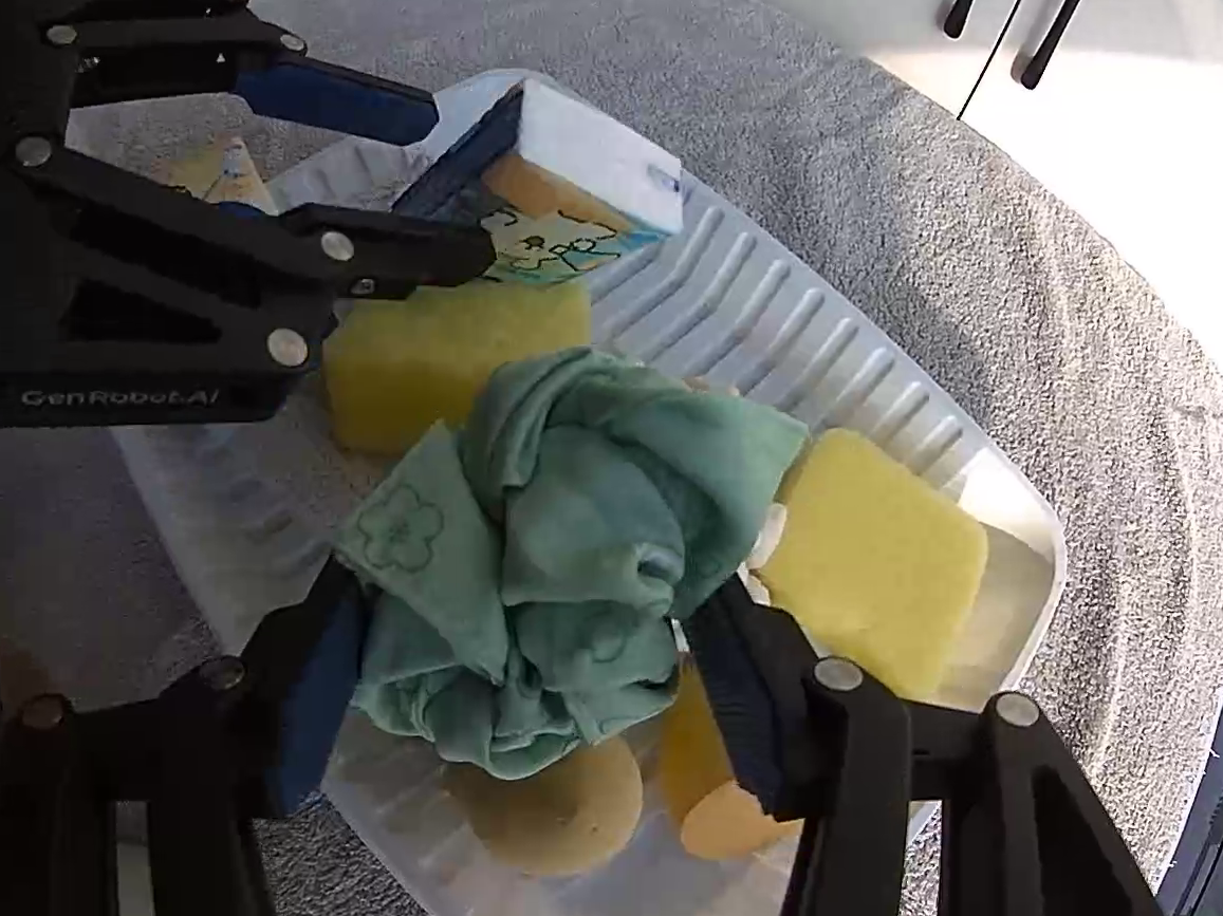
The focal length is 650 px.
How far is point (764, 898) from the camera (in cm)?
12.2
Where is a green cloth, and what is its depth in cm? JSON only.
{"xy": [532, 549], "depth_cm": 9.3}
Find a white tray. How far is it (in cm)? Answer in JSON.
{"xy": [261, 498], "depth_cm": 17.9}
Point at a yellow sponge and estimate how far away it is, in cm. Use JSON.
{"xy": [878, 564], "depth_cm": 14.4}
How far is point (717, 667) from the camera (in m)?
0.092
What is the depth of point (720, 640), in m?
0.091
